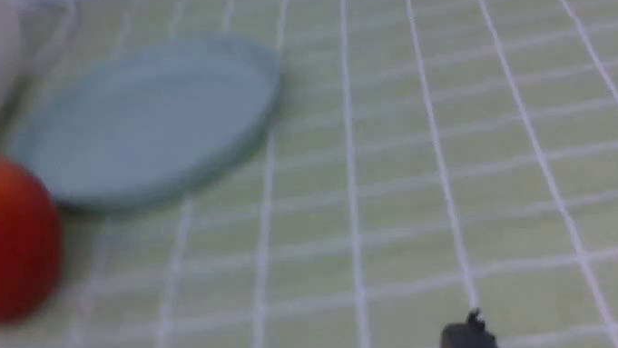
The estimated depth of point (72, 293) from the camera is 41.7 cm.
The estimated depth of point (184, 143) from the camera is 50.2 cm.
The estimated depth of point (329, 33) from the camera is 58.9 cm.
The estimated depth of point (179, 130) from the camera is 51.7 cm.
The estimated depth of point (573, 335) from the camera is 31.8 cm.
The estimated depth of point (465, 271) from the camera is 36.1 cm.
